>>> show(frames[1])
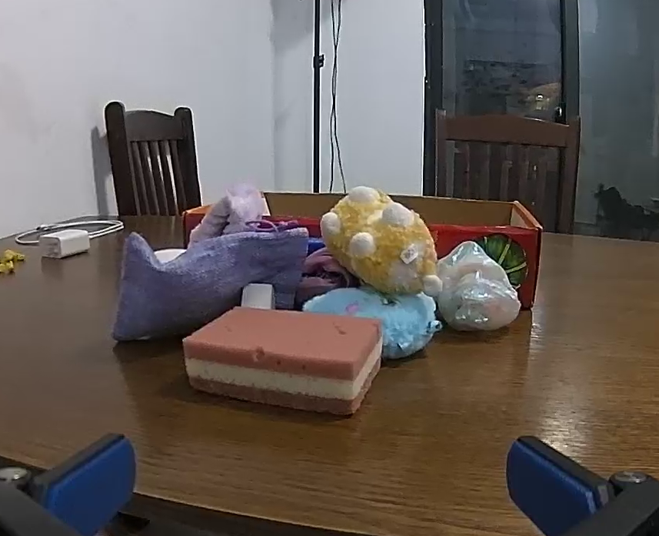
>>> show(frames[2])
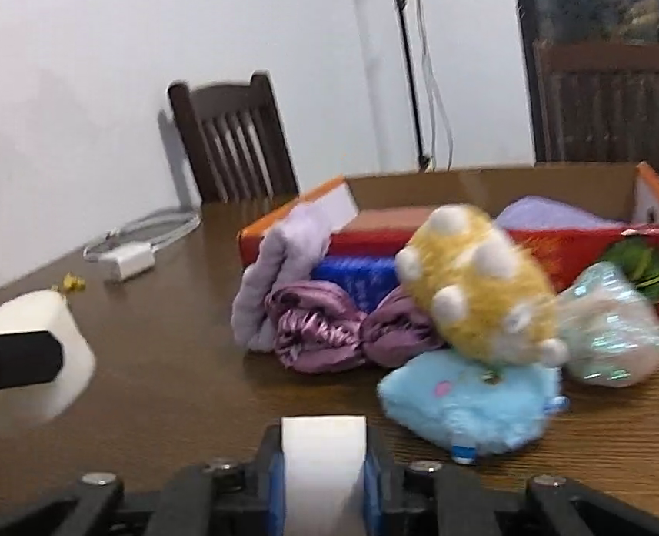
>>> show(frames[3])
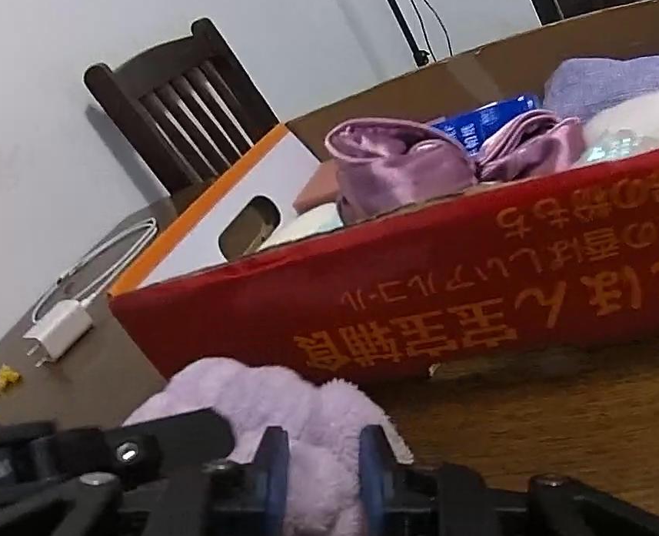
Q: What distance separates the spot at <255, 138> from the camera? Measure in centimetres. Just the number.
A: 109.4
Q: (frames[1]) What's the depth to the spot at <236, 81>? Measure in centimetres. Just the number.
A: 184.7
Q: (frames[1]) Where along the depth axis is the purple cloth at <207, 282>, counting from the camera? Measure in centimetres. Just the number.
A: 36.4
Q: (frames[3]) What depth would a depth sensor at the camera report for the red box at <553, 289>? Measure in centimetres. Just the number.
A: 16.7
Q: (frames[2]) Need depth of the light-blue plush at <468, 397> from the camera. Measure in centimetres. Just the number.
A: 24.4
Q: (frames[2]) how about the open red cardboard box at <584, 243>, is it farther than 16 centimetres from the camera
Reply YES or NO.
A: YES
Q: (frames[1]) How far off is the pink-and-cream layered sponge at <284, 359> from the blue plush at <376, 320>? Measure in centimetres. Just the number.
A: 7.1
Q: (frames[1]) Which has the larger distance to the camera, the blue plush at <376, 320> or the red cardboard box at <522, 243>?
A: red cardboard box
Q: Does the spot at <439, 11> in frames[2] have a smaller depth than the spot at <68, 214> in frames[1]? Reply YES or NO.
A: NO
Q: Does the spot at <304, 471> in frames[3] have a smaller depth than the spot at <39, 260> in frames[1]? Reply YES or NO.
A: YES
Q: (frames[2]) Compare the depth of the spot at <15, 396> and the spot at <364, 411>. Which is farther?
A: spot at <364, 411>
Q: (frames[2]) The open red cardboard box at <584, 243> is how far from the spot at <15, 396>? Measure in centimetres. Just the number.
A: 32.0
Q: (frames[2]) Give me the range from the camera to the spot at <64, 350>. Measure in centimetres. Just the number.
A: 18.7
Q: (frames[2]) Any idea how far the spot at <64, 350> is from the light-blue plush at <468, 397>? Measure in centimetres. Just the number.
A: 16.9
